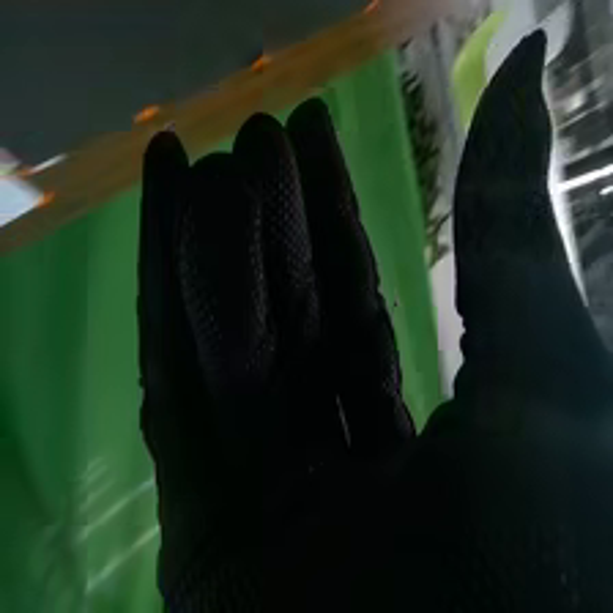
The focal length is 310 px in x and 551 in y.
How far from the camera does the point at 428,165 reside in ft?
9.629

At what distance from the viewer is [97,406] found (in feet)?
1.553

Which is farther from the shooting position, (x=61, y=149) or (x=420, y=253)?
(x=420, y=253)

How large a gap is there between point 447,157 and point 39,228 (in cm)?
318.3

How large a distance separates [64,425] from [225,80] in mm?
378

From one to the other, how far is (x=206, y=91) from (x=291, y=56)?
11.3cm

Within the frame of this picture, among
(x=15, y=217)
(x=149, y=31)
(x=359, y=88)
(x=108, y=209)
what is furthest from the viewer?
(x=359, y=88)

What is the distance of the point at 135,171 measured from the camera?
40.3cm

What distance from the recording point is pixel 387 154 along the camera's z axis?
1.439 metres

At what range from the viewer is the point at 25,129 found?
26.1 centimetres

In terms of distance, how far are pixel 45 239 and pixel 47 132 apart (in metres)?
0.193

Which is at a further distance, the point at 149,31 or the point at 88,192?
the point at 88,192

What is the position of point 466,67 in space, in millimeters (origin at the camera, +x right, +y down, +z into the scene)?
(1370, -1168, 2680)

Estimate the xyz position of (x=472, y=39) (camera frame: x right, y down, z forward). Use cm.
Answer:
(137.1, -125.9, 258.9)

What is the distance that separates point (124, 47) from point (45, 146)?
0.348ft

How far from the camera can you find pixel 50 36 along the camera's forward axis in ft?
0.697

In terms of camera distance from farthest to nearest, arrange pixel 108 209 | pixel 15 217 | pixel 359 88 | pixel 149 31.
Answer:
pixel 359 88 > pixel 108 209 > pixel 15 217 > pixel 149 31

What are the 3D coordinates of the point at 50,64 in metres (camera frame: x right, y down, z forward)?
(-0.192, -0.100, 0.228)

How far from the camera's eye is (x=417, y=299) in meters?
1.490

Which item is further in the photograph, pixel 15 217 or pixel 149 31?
pixel 15 217

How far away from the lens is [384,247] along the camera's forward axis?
1.449 meters

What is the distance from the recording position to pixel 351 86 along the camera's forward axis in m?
1.391

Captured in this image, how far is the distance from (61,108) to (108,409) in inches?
11.92
